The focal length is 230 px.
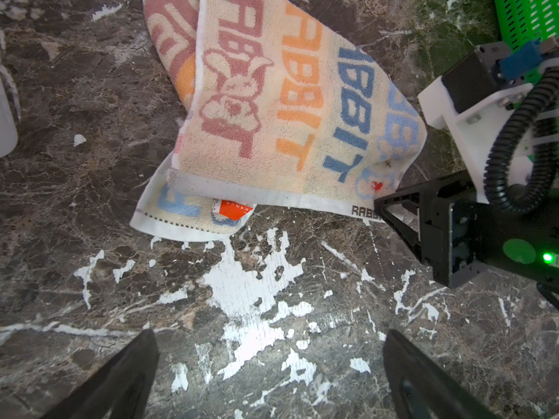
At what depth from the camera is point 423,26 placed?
11.90 inches

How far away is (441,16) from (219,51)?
30.2 cm

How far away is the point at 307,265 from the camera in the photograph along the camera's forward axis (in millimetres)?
246

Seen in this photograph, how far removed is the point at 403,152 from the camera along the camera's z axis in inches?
10.13

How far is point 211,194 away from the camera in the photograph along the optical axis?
0.599ft

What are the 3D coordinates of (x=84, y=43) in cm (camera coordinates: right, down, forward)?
(-17.0, -13.6, 19.6)

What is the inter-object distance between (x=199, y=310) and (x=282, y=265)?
0.09 metres

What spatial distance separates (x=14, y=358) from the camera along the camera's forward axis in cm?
17.3

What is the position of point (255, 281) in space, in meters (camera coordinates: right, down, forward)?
(-0.024, 0.066, 0.230)

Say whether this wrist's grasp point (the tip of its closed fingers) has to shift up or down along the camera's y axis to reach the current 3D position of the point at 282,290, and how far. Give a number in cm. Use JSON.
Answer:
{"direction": "down", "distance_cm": 2.6}

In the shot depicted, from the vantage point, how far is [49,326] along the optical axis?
181 mm

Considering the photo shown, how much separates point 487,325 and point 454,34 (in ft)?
1.15

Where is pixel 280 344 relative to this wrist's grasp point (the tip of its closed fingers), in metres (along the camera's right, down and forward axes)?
(0.006, 0.075, 0.140)

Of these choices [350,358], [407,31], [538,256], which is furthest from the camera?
[407,31]

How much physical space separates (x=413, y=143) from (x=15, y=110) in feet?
1.20

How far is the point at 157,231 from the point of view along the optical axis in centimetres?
19.6

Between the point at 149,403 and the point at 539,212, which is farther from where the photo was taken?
the point at 149,403

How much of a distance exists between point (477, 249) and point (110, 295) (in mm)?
290

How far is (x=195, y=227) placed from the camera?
201 millimetres

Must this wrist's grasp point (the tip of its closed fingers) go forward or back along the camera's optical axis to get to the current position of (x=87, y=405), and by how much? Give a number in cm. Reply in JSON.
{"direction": "back", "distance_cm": 3.5}

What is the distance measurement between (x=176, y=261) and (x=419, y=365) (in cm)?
19.2

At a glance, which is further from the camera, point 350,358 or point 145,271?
point 350,358

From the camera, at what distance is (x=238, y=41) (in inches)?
7.99

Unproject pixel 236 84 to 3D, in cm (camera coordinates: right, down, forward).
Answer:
(-3.7, -9.8, 19.6)

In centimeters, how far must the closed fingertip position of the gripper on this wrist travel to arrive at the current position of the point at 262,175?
13.0

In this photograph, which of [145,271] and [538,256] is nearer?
[538,256]

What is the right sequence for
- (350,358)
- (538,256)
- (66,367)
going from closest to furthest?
(538,256) < (66,367) < (350,358)
